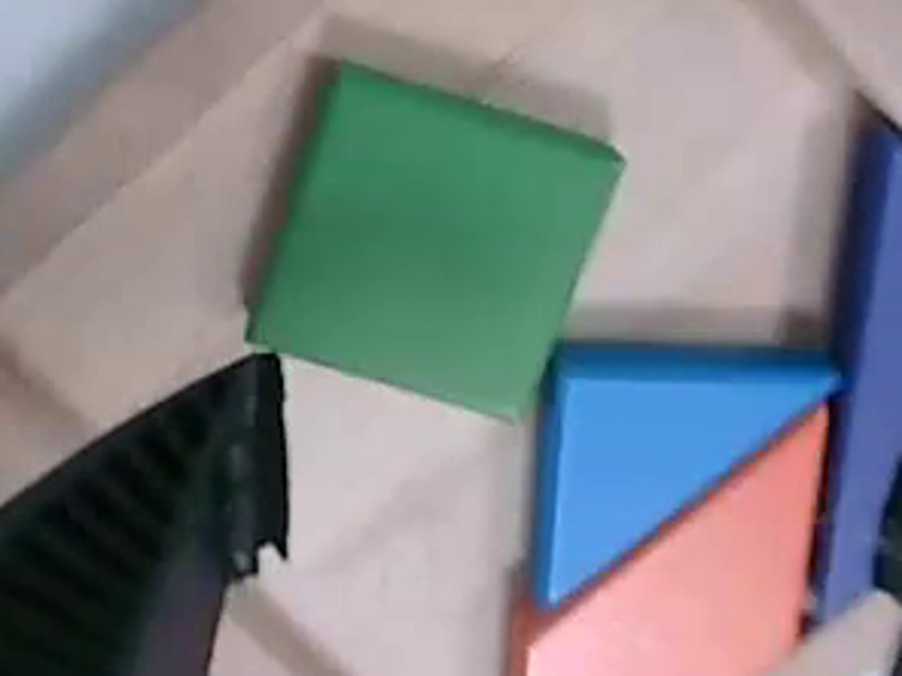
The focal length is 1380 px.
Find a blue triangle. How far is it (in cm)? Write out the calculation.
Position in the image: (650, 443)
Opposite edges: (577, 345), (699, 502)
Apparent span = √((699 − 577)² + (502 − 345)²) = 199 px
True span ≈ 2.6 cm
Depth = focal length × true span ÷ apparent span = 1380 × 2.6 ÷ 199 = 18.0 cm
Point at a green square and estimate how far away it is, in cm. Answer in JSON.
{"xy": [434, 242], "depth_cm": 16.4}
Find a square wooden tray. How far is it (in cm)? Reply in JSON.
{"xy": [254, 47], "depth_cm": 16.5}
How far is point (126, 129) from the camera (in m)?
0.167
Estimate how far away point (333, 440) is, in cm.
18.0
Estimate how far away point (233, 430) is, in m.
0.115
